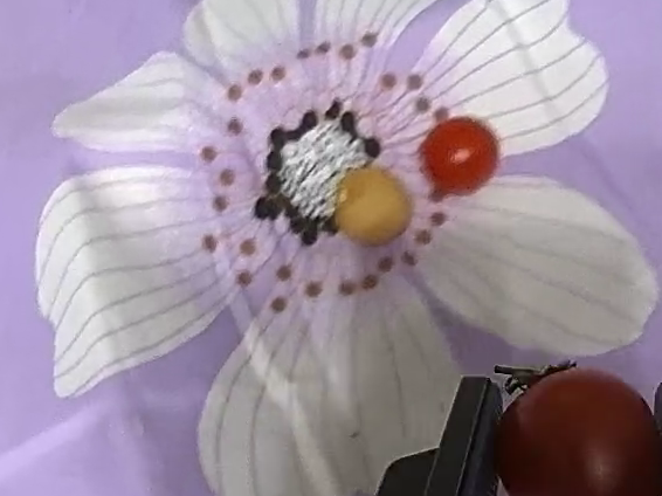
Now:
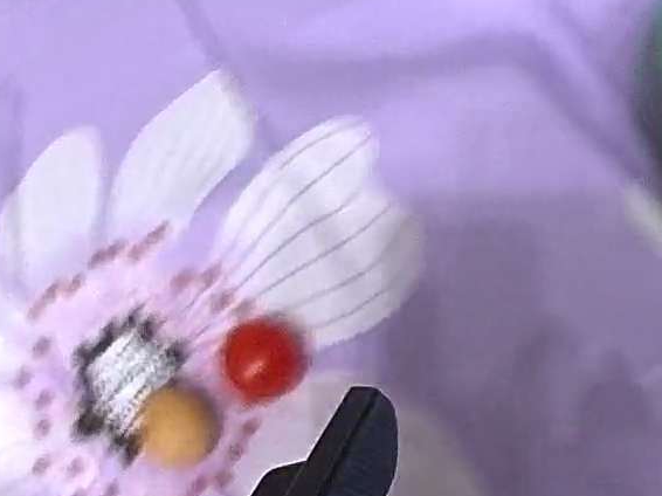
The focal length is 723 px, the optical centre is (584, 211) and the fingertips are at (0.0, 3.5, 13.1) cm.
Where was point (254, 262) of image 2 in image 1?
[456, 75]
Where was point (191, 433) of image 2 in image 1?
[390, 209]
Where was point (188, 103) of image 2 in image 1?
out of view
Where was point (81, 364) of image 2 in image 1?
[274, 146]
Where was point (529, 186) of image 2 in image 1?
out of view
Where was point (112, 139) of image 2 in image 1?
out of view
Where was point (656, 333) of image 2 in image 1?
out of view
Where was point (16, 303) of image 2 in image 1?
[214, 85]
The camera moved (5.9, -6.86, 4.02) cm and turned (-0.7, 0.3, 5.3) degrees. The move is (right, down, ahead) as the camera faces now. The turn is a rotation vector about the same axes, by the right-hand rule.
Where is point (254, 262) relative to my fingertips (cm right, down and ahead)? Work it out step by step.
Match in image 1: (456, 75)
Lens distortion: too large to triangulate
Estimated depth ≈ 22.9 cm
Right of the camera ≈ -11.3 cm
Down from the camera ≈ 1.7 cm
Offset = (right, down, depth) - fingertips = (-11.3, 1.7, 22.9) - (0.0, 3.5, 13.1) = (-11.3, -1.8, 9.8) cm
Would closing now pinch that exact spot? no
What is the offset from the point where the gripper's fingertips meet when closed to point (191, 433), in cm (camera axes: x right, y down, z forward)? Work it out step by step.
Match in image 1: (390, 209)
Lens distortion: too large to triangulate
Estimated depth ≈ 19.8 cm
Right of the camera ≈ -12.5 cm
Down from the camera ≈ 7.0 cm
Offset = (right, down, depth) - fingertips = (-12.5, 7.0, 19.8) - (0.0, 3.5, 13.1) = (-12.5, 3.5, 6.7) cm
Would closing now pinch that exact spot? no
